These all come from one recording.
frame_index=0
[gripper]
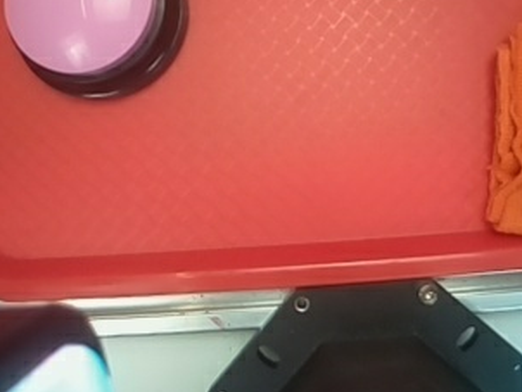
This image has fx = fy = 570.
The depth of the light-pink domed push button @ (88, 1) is twenty-six centimetres.
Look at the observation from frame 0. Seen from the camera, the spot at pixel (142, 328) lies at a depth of thirty-one centimetres.
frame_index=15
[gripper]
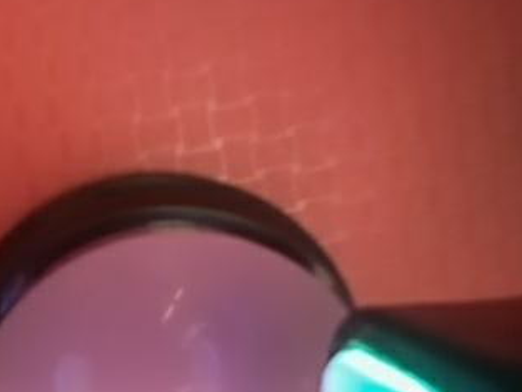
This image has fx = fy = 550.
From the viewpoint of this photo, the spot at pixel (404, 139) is fourteen centimetres away.
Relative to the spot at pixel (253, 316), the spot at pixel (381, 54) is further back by four centimetres.
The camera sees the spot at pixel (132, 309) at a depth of nine centimetres.
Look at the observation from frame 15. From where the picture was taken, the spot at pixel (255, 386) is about nine centimetres away.
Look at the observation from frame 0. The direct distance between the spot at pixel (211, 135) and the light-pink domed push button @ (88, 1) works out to eight centimetres.
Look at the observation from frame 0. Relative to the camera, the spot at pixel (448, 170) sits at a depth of twenty-eight centimetres.
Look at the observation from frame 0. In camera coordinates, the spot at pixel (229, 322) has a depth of thirty centimetres.
